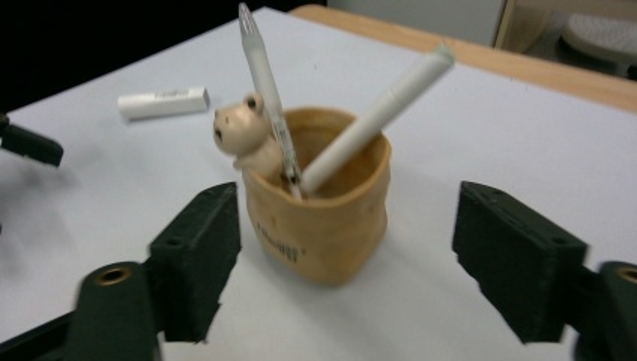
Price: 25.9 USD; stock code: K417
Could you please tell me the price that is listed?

The listed price is 25.9 USD.

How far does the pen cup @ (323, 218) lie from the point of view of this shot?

Estimated at 14.3 cm.

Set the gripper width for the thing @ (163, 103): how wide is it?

Best guess: 2.6 cm.

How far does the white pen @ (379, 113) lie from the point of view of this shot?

It's about 14.9 cm away.

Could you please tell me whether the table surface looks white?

Yes, it does.

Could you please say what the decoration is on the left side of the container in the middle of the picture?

It is a small, light brown bear figure.

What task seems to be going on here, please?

Putting pens in a holder

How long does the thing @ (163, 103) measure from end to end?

Roughly 9.0 cm.

